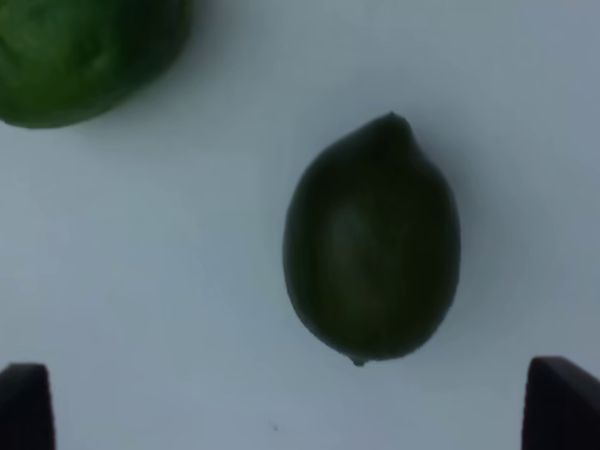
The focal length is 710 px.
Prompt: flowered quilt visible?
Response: no

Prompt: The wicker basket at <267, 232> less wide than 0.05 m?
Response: not visible

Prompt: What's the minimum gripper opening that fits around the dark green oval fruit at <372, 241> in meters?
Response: roughly 0.062 m

